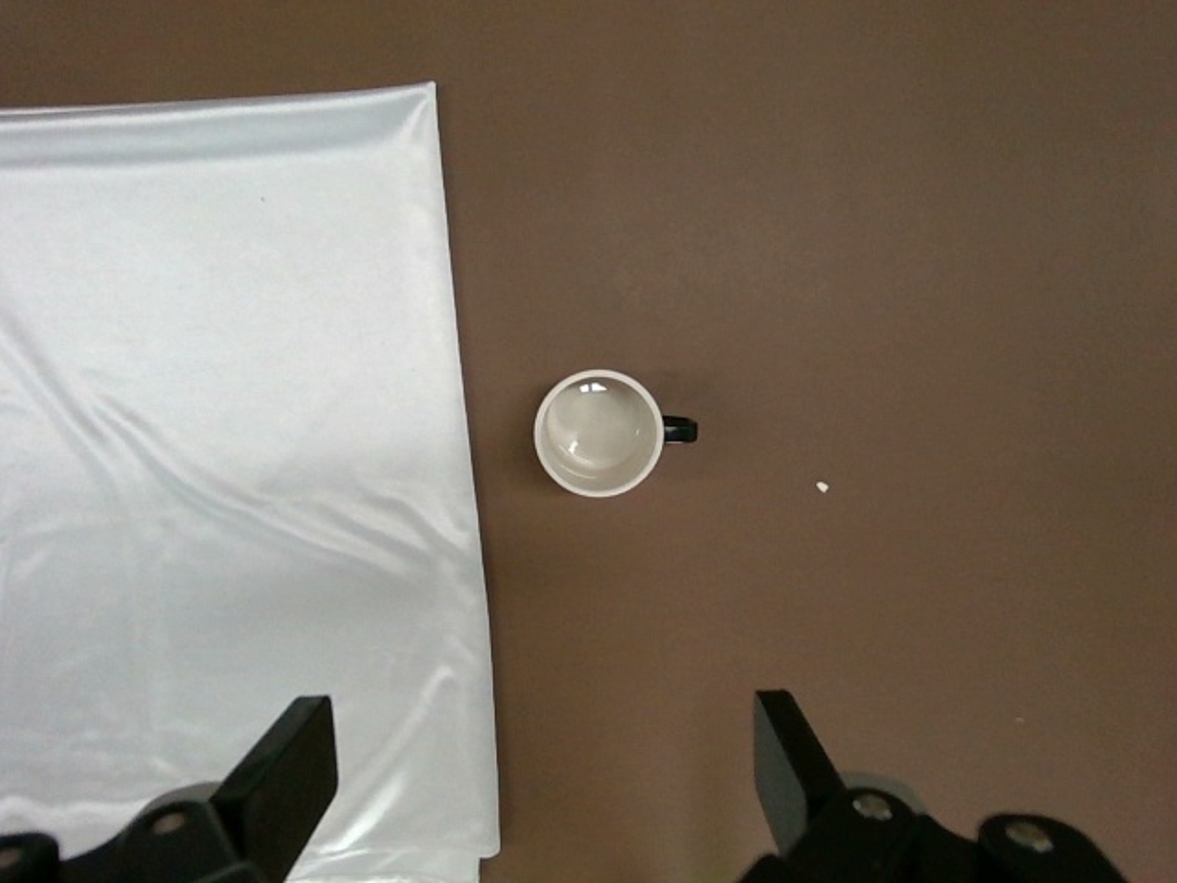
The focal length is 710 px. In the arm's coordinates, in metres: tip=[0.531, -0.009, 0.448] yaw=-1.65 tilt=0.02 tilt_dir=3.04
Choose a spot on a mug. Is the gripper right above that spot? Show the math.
Mug: at (602, 431)
Going straight down, the gripper lands at: (575, 446)
Offset right in the picture ≈ 0.023 m
Offset up in the picture ≈ 0.013 m
Picture right, in the arm's axes = (cos(yaw), sin(yaw)) = (cos(-1.65), sin(-1.65)) = (-0.079, -0.997)
Picture up, in the arm's axes = (-sin(yaw), cos(yaw)) = (0.997, -0.079)
Move = offset right × picture right + offset up × picture up = 0.023 × (-0.079, -0.997) + 0.013 × (0.997, -0.079) = (0.011, -0.024) m
Goal = tip + move = (0.531, -0.009) + (0.011, -0.024) = (0.542, -0.033) m
Distance to move = √(0.011² + (-0.024)²) = 0.026 m
Lined up (within 0.02 m)? 0.026 ≥ 0.02, so no
